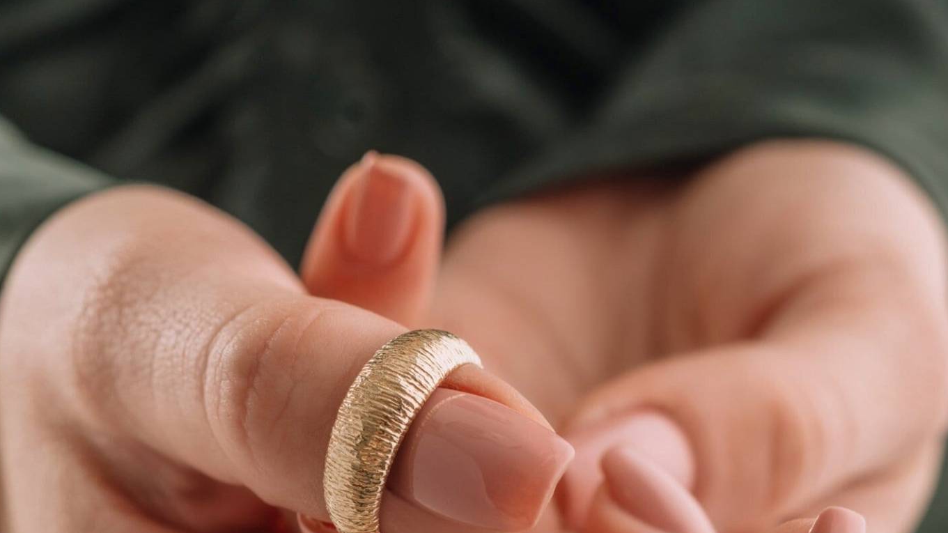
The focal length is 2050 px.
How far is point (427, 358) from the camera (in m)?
0.200
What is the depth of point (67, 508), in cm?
25.3
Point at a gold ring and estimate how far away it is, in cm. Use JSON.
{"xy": [382, 424], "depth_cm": 19.8}
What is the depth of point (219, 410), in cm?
21.3
